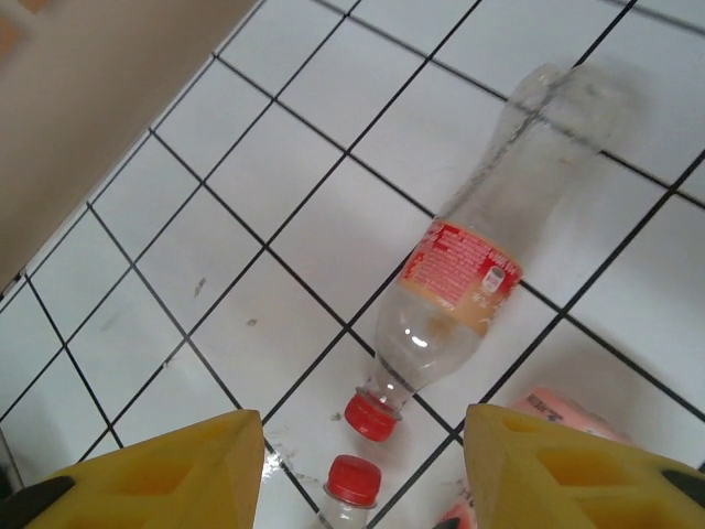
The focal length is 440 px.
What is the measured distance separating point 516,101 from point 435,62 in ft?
0.25

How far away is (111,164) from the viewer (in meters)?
0.45

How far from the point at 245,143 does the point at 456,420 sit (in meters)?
0.29

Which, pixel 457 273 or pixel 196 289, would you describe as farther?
pixel 196 289

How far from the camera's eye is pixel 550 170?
0.29 meters

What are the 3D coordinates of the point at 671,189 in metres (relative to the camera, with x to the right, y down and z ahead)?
(0.195, -0.049, 0.263)

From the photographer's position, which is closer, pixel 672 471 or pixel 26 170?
pixel 672 471

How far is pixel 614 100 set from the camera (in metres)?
0.29

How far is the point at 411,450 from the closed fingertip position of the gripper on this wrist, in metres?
0.20

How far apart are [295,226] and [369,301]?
0.09 m

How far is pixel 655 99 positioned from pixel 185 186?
1.229ft

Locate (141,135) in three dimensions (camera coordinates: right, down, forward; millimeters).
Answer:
(-217, -138, 445)

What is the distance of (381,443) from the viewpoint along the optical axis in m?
0.28

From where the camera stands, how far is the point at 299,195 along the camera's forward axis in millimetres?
356

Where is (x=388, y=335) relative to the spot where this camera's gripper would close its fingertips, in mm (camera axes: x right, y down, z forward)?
(19, 4, 159)

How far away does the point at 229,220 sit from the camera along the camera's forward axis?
1.228 feet

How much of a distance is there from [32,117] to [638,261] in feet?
1.76

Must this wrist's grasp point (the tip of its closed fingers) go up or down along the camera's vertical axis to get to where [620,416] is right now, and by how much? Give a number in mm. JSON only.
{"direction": "down", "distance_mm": 48}

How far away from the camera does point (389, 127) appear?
34.4cm

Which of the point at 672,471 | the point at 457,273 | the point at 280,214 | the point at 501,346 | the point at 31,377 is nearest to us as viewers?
the point at 672,471

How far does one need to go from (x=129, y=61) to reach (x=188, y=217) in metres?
0.20

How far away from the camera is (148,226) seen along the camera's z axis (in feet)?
1.33

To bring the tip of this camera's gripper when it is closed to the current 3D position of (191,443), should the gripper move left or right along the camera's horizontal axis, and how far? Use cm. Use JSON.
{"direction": "left", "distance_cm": 3.0}

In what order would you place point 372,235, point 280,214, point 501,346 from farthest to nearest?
point 280,214
point 372,235
point 501,346

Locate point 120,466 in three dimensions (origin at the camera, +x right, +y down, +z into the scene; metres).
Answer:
(-0.036, 0.031, 0.068)

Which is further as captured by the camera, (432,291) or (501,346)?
(501,346)

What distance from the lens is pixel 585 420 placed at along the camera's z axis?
0.19 meters
